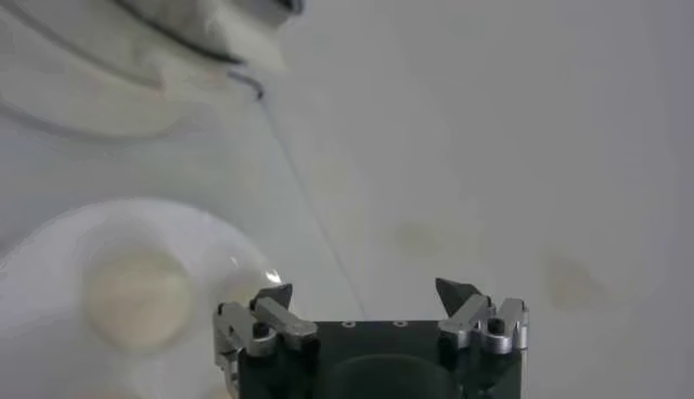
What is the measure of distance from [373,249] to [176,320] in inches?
14.02

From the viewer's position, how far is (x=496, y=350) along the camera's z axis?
148 millimetres

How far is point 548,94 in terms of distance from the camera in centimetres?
50.4

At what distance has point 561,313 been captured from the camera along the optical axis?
51.6cm

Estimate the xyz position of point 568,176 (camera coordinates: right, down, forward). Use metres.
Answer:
(0.309, -0.042, 0.500)

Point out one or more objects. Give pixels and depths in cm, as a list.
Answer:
- plate [54,249]: 25.2 cm

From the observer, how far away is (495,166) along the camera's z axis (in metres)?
0.54

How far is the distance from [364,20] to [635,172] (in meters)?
0.47

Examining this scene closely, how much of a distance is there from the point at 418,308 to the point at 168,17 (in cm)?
51.9

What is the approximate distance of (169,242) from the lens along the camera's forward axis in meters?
0.35

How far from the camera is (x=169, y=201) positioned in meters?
0.39

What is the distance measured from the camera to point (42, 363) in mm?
229

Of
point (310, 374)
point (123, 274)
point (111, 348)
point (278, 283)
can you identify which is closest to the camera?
point (310, 374)

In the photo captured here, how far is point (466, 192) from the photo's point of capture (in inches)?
21.77

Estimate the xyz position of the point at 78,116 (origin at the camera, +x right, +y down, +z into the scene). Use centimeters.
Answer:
(-23.6, -7.8, 30.7)

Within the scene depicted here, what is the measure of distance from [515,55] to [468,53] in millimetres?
66

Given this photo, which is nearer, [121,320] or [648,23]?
[121,320]

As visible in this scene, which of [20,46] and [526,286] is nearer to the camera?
[20,46]
